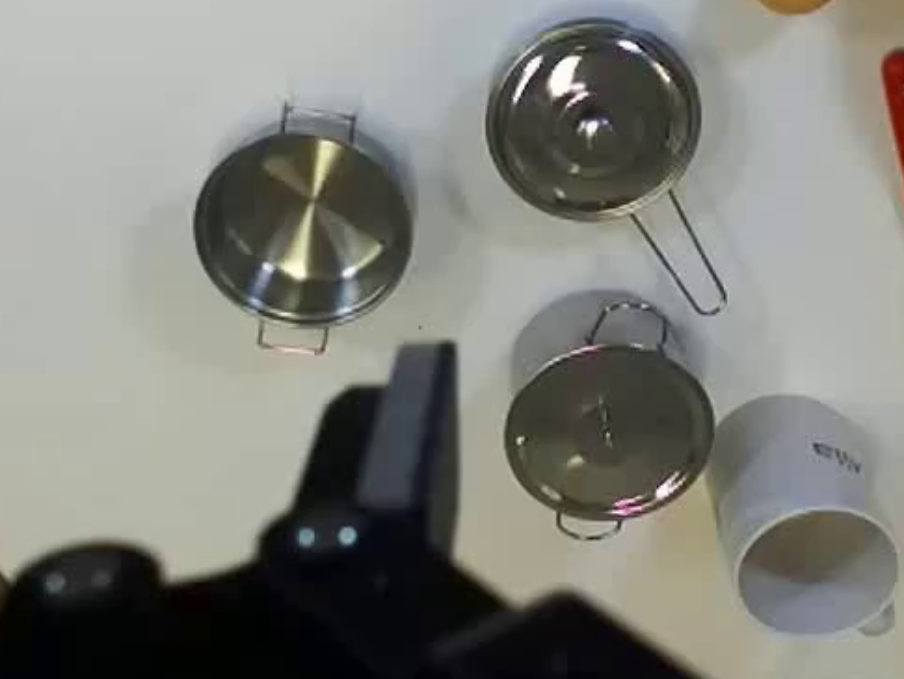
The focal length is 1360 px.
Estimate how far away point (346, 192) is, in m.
0.648
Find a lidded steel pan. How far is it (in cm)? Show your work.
Position in the image: (594, 121)
Edges: (592, 220), (689, 70)
Size in the image = sqrt((689 - 592)^2 + (220 - 70)^2) = 179 px
Physical size: about 8.3 cm
Distance = focal length * physical size / size in the image = 1360 * 8.3 / 179 = 63.1 cm
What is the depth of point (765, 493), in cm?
68.1
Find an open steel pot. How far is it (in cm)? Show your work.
Position in the image: (304, 226)
Edges: (224, 293), (389, 160)
Size in the image = sqrt((389 - 224)^2 + (293 - 160)^2) = 212 px
Physical size: about 10.2 cm
Distance = focal length * physical size / size in the image = 1360 * 10.2 / 212 = 65.4 cm
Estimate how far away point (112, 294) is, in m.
0.690
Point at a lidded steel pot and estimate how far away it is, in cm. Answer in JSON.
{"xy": [609, 432], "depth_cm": 65.9}
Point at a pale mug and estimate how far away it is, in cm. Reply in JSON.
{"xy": [810, 521], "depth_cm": 72.0}
